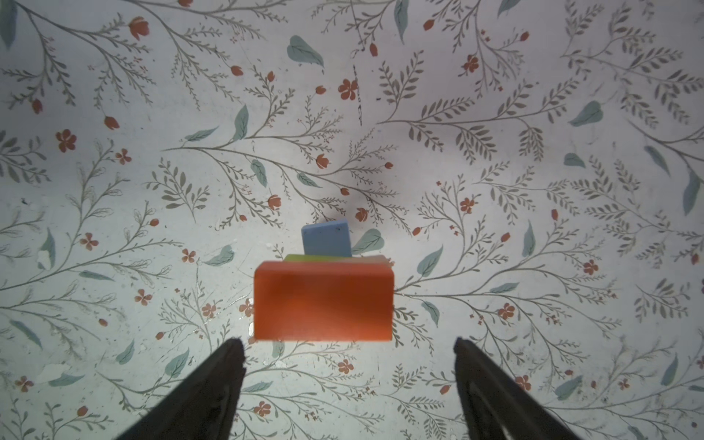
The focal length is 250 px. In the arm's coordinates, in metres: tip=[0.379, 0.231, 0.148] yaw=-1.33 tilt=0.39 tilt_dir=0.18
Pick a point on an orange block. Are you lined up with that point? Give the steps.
Orange block: at (316, 301)
Going straight down, the gripper lands at: (346, 339)
Error right in the image ≈ -0.013 m
Error up in the image ≈ 0.015 m
Image right, in the arm's axes = (cos(yaw), sin(yaw)) = (cos(-1.33), sin(-1.33)) = (0.238, -0.971)
Image up, in the arm's axes = (-sin(yaw), cos(yaw)) = (0.971, 0.238)
Move = error right × image right + error up × image up = -0.013 × (0.238, -0.971) + 0.015 × (0.971, 0.238) = (0.011, 0.016) m
Target = tip + move = (0.379, 0.231) + (0.011, 0.016) = (0.390, 0.247) m
Length of the move = √(0.011² + 0.016²) = 0.019 m
Lined up (within 0.02 m)? 0.019 < 0.02, so yes
